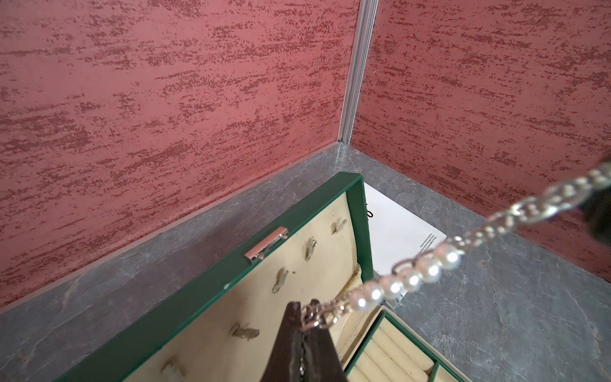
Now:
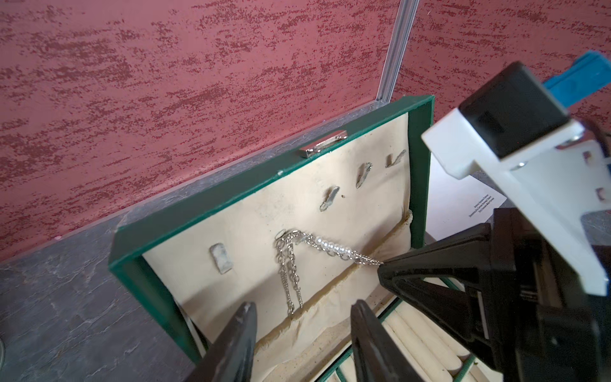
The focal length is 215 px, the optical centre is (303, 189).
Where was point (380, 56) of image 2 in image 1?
[337, 105]
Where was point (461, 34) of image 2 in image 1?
[402, 91]
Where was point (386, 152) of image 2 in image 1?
[330, 221]
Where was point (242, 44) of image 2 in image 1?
[205, 105]
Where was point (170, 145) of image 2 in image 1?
[130, 201]
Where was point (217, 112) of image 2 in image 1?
[181, 166]
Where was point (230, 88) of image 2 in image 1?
[194, 143]
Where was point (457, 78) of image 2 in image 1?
[402, 125]
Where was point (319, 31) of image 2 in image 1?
[279, 89]
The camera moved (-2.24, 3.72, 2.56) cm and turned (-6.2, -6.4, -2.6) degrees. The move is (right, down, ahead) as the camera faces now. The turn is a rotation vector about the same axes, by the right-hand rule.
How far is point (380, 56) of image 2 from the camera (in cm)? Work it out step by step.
In image 1: (337, 105)
Lens distortion: small, but non-square pixels can throw off triangulation
Estimated depth ≈ 60.0 cm
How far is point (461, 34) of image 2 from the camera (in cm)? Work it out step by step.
In image 1: (402, 91)
Lens distortion: small, but non-square pixels can throw off triangulation
Estimated depth ≈ 48.9 cm
